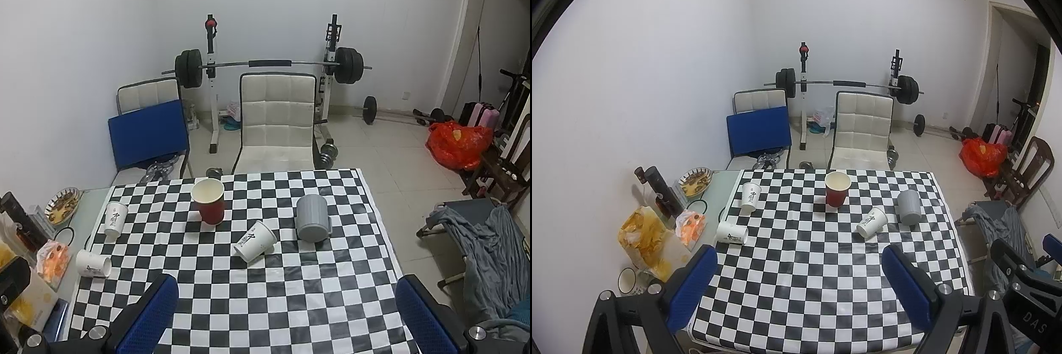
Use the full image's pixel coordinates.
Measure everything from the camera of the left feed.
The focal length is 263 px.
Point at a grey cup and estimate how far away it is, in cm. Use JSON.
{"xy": [312, 219], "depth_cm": 66.4}
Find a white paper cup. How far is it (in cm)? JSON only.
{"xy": [254, 241], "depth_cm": 63.2}
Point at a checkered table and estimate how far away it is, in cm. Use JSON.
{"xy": [267, 321], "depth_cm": 55.4}
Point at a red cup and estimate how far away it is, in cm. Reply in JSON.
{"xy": [209, 202], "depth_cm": 65.7}
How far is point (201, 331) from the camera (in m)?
0.522
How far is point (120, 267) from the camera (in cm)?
61.1
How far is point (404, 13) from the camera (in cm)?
192.0
